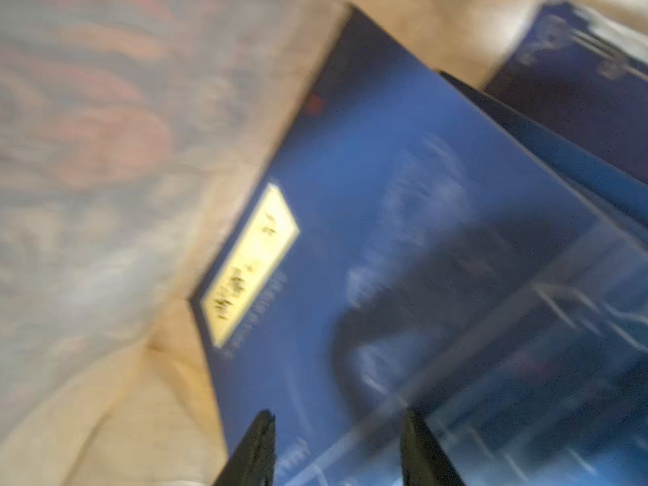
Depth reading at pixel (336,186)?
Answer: 126 mm
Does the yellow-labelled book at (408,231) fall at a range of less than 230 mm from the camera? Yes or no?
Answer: yes
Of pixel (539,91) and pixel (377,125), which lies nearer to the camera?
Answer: pixel (377,125)
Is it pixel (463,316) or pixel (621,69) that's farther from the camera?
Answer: pixel (621,69)
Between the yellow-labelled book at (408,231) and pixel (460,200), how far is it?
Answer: 18 mm
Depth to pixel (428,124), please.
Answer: 106 mm
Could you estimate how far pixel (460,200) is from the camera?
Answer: 98 mm
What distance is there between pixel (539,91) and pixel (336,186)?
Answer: 97 mm
